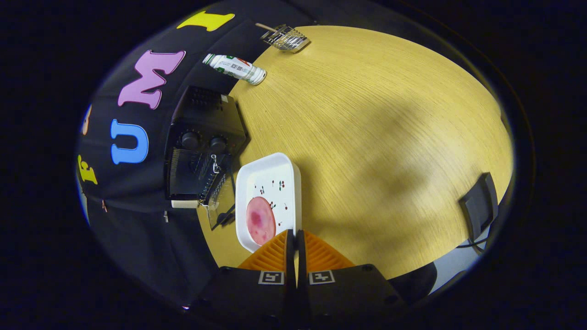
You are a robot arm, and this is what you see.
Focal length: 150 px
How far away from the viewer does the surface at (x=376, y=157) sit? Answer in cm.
Around 17.2 cm.
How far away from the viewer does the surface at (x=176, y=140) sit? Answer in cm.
Around 22.3 cm.
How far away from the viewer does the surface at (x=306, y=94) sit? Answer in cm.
Around 24.9 cm.
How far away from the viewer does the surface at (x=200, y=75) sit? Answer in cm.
Around 43.8 cm.
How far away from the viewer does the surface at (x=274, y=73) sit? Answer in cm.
Around 32.2 cm.
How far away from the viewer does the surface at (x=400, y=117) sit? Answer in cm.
Around 15.0 cm.
